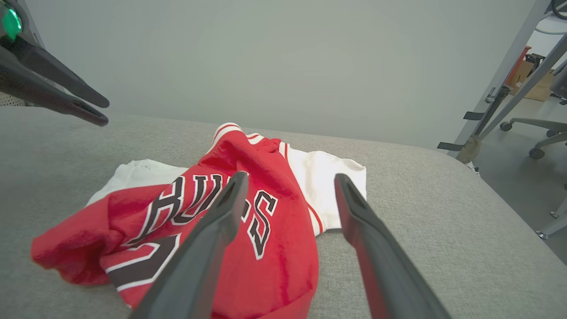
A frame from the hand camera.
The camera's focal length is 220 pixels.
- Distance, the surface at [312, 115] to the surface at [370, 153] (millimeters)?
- 229 millimetres
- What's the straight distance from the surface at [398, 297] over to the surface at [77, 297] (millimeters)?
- 204 millimetres
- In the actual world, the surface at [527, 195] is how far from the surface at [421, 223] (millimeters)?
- 1222 millimetres
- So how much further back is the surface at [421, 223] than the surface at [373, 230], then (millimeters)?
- 160 millimetres
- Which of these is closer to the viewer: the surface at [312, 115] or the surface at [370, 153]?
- the surface at [370, 153]
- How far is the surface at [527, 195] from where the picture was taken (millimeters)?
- 957 millimetres
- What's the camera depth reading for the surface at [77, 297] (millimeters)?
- 144 millimetres
